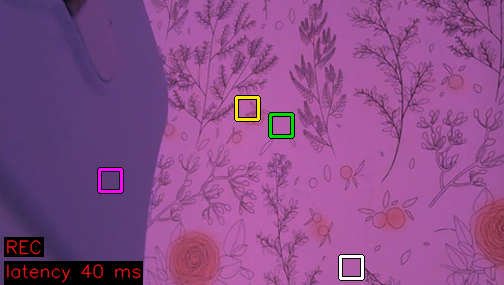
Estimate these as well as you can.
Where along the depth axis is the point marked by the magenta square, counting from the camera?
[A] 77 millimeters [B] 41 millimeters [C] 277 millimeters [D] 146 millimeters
[A] 77 millimeters
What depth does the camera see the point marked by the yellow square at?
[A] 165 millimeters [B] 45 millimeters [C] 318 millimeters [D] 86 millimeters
[C] 318 millimeters
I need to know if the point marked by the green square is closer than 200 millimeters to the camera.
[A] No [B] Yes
[A] No
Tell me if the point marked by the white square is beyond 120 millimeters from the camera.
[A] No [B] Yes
[B] Yes
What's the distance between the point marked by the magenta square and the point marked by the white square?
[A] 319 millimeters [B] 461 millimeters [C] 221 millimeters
[C] 221 millimeters
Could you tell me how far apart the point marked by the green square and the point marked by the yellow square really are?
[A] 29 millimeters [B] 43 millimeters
[A] 29 millimeters
